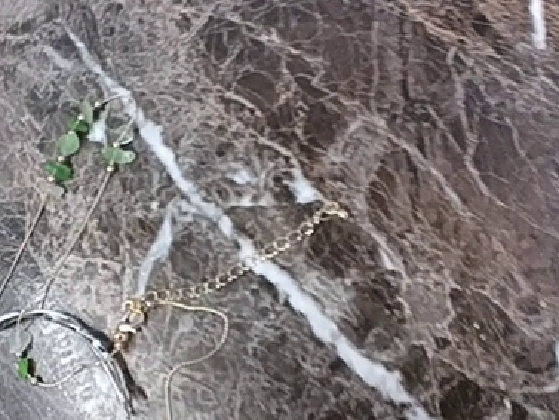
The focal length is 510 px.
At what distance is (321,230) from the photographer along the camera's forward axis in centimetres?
14.9

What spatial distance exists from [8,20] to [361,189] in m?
0.156

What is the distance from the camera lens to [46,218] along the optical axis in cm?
15.4

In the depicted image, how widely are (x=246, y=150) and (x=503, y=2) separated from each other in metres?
0.112

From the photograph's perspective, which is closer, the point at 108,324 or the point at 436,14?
the point at 108,324

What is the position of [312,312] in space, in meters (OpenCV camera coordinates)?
(0.010, 0.029, 0.142)

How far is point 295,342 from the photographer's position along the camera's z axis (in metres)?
0.141

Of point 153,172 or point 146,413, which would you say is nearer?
point 146,413

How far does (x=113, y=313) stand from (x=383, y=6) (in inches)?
5.39

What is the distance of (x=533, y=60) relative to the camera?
0.526ft

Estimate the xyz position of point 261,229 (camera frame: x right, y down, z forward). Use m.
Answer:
(-0.005, 0.006, 0.150)

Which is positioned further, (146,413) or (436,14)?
(436,14)

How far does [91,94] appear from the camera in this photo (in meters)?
0.166

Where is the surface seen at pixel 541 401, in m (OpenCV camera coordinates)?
(0.080, 0.056, 0.131)

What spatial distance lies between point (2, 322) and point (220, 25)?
0.413 ft

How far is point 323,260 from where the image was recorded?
5.76 inches

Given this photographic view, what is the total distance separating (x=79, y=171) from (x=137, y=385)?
72 millimetres

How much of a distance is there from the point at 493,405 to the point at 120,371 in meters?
0.110

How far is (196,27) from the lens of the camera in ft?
0.560

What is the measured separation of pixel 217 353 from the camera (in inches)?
5.54

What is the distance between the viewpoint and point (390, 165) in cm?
15.3
